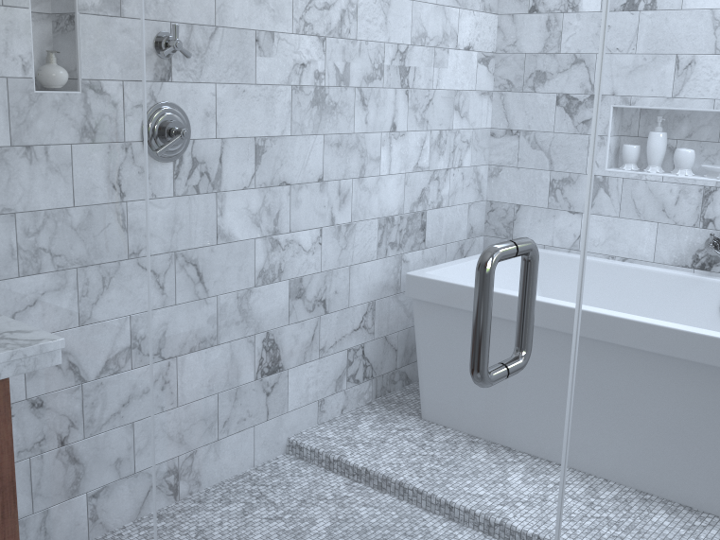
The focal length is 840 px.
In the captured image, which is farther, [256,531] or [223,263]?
[223,263]

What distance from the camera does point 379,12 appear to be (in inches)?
189

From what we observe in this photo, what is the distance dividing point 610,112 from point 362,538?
2.96 meters

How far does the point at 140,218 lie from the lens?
4026mm

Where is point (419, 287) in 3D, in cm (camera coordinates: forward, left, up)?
(427, -30, -9)

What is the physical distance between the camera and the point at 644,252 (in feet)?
15.4

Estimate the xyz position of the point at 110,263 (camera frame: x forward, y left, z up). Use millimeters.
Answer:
(3955, 1172, 31)

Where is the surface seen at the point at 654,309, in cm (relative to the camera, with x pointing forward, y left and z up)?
(454, -160, -22)

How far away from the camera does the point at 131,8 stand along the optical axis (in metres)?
4.34

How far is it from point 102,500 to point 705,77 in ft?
12.9

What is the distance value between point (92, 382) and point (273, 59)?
191 cm

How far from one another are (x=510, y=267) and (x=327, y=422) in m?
1.43

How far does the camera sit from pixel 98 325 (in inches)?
153

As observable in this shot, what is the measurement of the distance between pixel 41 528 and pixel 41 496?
0.15 metres

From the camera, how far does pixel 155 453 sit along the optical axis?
3.74 metres

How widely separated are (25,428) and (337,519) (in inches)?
61.2

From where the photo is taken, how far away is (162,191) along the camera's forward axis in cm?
408

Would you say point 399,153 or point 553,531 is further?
point 399,153

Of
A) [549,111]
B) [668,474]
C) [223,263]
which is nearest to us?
[668,474]

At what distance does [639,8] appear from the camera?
4984mm

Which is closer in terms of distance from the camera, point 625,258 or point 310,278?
point 310,278

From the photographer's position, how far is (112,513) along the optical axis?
147 inches

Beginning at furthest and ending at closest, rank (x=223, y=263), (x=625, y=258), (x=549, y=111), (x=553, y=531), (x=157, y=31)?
(x=549, y=111)
(x=625, y=258)
(x=157, y=31)
(x=223, y=263)
(x=553, y=531)
